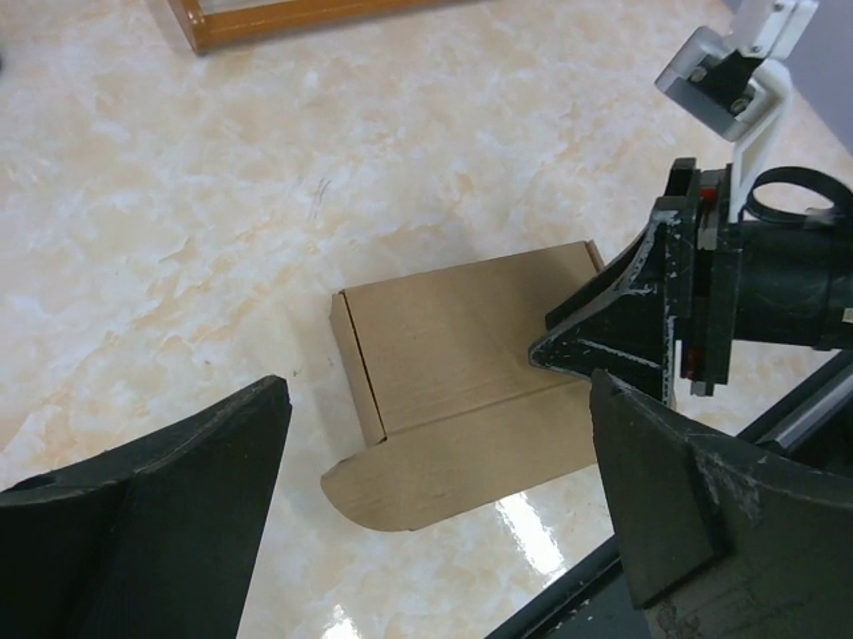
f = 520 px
Distance from the fingertips to the box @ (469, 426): 6 inches.
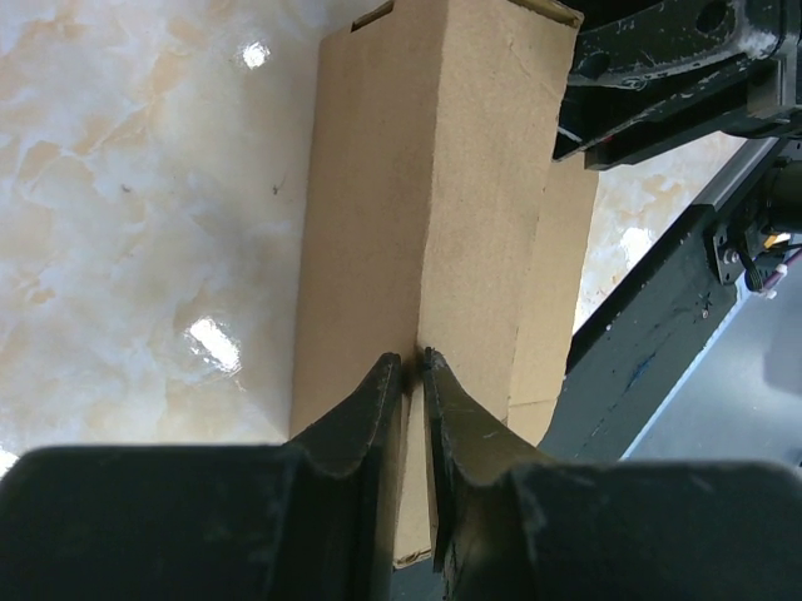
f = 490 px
Distance from the fingertips to the cardboard @ (435, 207): 2 inches.
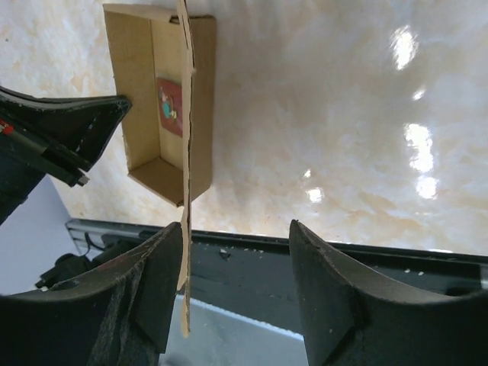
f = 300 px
Distance from the fingertips to the cardboard @ (156, 42): 10 inches.
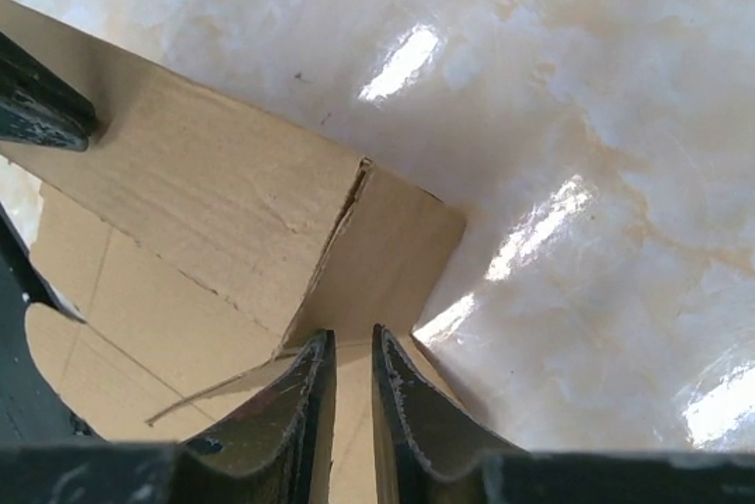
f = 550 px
Distance from the fingertips to the cardboard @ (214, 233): 2 inches.
